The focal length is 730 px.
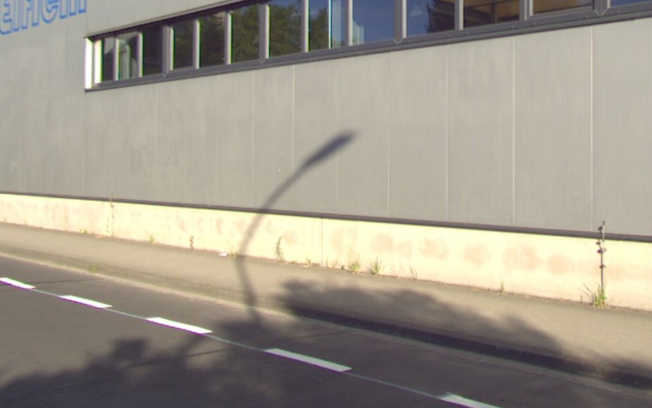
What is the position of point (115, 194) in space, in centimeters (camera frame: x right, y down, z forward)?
(-425, -22, 1532)

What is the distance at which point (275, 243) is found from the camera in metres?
11.7

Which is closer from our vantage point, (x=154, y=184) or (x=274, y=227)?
(x=274, y=227)

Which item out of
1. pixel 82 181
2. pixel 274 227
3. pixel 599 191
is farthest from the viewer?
pixel 82 181

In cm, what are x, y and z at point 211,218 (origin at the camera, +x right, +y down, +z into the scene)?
(-195, 23, 1294)

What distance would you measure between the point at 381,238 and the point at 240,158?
335 centimetres

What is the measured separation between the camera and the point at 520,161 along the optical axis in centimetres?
833

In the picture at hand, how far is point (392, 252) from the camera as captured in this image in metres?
9.85

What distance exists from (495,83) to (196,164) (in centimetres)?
638

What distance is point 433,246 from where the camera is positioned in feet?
30.7

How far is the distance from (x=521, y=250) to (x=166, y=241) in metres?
7.61

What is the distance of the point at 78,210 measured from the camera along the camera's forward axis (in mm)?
16596

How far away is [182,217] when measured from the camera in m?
13.6

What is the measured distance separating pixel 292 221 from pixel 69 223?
24.9 ft

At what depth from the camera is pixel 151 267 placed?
40.0 feet

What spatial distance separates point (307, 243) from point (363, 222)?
4.12 feet

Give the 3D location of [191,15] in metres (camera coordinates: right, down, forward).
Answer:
(-2.41, -3.31, 13.25)

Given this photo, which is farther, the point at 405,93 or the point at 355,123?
the point at 355,123

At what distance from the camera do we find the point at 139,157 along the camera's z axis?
1468 centimetres

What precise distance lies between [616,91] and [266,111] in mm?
5890

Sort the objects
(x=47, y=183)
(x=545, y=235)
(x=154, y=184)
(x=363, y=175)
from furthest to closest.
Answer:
(x=47, y=183)
(x=154, y=184)
(x=363, y=175)
(x=545, y=235)

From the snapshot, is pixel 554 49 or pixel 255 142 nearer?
pixel 554 49

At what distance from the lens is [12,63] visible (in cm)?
1918
